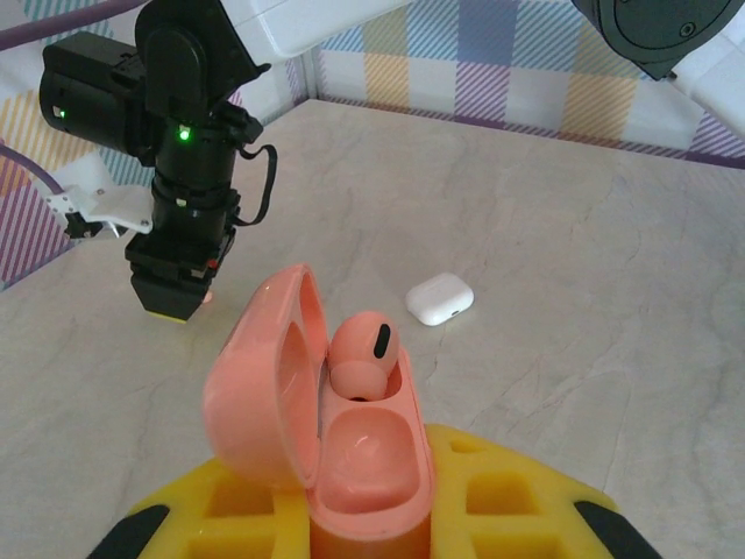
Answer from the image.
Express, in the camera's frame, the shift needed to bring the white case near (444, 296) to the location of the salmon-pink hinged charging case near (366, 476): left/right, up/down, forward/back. Left by 7.1 cm; down by 1.8 cm; back by 34.2 cm
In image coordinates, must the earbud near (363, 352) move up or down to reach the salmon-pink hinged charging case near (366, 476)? Down
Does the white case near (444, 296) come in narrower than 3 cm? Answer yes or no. No
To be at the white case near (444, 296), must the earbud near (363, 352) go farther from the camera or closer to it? Farther
